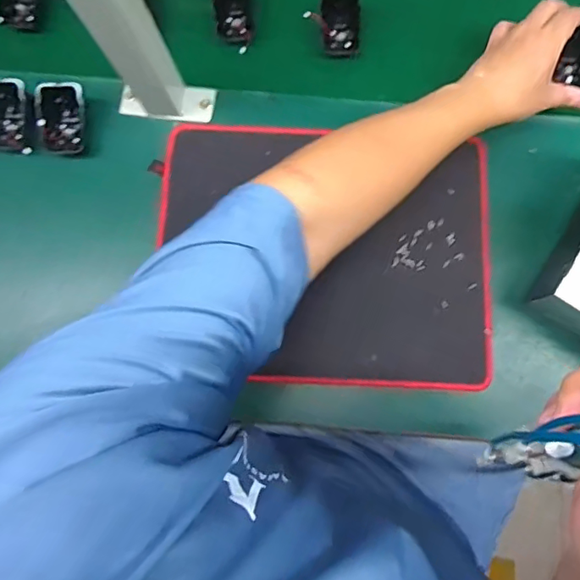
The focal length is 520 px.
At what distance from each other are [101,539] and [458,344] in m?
0.381

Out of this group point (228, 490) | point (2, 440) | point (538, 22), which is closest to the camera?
point (2, 440)

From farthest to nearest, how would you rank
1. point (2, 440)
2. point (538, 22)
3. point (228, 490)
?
1. point (538, 22)
2. point (228, 490)
3. point (2, 440)

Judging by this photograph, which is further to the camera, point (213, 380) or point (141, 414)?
point (213, 380)

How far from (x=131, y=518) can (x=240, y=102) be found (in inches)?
18.03

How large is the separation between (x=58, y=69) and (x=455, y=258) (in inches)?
19.54

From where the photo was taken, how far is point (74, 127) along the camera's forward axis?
22.08 inches

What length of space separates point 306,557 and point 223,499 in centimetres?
5.3

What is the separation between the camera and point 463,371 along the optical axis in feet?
1.676

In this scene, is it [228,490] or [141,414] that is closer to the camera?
[141,414]

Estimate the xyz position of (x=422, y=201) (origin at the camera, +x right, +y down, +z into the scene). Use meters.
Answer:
(0.141, -0.093, 0.538)

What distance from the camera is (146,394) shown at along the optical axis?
0.885ft

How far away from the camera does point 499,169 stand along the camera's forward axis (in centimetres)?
54.0

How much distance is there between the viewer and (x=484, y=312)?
1.697ft

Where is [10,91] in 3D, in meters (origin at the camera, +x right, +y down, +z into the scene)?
(-0.283, -0.204, 0.543)

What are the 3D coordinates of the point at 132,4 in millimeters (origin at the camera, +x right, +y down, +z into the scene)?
(-130, -238, 429)

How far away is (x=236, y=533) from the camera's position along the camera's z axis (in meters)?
0.274

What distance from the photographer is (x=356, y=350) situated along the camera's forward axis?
513mm

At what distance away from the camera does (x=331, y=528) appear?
0.321 m

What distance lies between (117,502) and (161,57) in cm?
42.0

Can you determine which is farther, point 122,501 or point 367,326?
point 367,326

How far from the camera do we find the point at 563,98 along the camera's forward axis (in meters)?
0.490

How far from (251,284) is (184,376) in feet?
0.264
